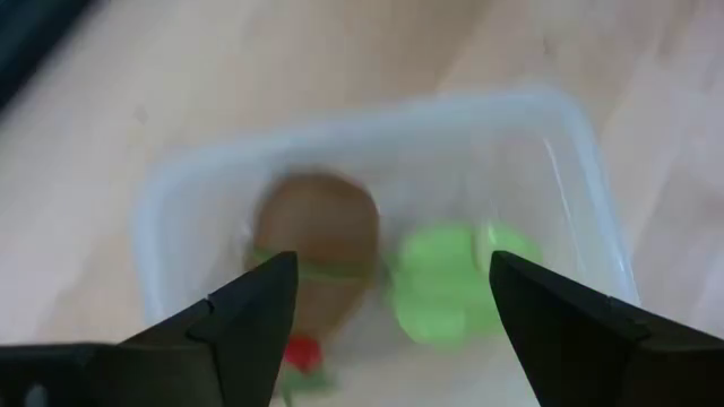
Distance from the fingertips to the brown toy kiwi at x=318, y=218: 3.7 centimeters.
